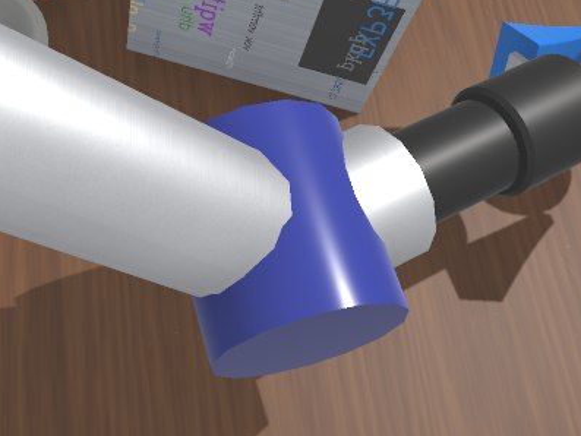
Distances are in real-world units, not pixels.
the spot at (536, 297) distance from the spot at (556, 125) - 14.0 cm
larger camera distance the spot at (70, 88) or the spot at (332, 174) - the spot at (332, 174)
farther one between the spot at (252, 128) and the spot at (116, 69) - the spot at (116, 69)
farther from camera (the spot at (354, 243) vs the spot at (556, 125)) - the spot at (556, 125)
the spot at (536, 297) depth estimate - 58.0 cm
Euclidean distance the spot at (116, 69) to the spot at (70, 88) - 27.2 cm
